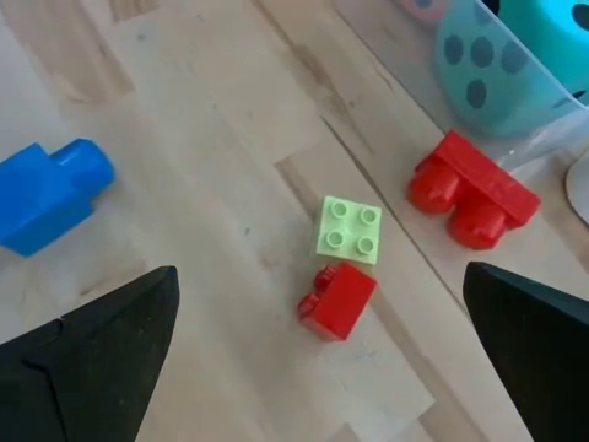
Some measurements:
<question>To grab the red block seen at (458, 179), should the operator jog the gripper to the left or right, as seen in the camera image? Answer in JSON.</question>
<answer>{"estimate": "right"}</answer>
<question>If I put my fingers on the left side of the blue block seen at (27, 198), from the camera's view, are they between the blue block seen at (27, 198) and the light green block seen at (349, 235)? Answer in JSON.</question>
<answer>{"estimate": "no"}</answer>
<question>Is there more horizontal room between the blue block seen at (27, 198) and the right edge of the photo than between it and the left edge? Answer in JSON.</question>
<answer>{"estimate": "yes"}</answer>
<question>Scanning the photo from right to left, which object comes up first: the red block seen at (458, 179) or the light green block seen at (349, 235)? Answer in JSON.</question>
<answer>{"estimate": "the red block"}</answer>
